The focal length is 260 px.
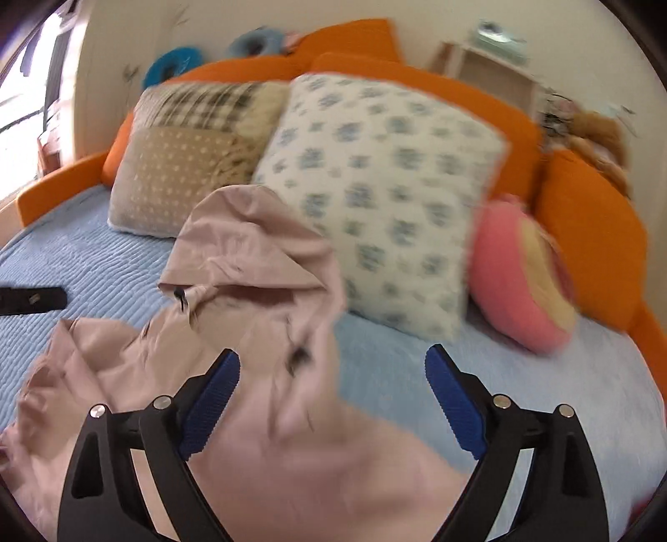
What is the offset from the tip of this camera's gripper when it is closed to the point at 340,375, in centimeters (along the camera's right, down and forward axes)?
(0.7, 7.9, 15.9)

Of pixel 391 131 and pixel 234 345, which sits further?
pixel 391 131

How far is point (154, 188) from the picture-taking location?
1.204ft

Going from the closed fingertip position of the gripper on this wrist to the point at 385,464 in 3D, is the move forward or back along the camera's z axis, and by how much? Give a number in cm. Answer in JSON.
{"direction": "forward", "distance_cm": 3.6}

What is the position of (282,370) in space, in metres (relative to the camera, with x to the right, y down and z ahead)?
(-0.051, 0.093, 0.243)

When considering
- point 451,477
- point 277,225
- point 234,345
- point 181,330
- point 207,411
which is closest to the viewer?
point 207,411

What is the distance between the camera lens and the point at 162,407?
0.060 meters

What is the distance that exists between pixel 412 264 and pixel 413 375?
0.146 m

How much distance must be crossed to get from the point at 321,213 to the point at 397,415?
0.270 meters

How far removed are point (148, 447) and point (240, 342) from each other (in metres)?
0.238

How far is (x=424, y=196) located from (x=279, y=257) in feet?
0.663

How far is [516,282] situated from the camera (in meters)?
0.317

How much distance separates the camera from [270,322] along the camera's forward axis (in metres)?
0.300

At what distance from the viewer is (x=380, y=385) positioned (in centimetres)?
28.5

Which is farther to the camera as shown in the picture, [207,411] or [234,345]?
[234,345]

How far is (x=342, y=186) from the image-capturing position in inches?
12.73

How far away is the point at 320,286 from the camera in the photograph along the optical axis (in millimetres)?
287

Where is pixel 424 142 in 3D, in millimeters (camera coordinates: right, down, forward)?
(126, -188, 304)

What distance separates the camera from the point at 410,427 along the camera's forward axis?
9.48 inches

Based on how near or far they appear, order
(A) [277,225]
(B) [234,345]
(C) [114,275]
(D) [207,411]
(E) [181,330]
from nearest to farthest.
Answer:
(D) [207,411], (E) [181,330], (B) [234,345], (A) [277,225], (C) [114,275]

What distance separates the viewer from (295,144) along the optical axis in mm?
343

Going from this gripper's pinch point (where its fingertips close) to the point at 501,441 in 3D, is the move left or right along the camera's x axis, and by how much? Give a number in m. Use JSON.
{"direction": "right", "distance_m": 0.046}

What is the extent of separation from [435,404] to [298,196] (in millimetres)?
328

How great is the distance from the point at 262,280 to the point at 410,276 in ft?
0.628

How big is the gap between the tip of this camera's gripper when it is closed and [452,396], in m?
0.066

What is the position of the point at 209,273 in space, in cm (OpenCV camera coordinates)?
(-17.3, -0.6, 33.0)

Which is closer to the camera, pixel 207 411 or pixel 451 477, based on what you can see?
pixel 207 411
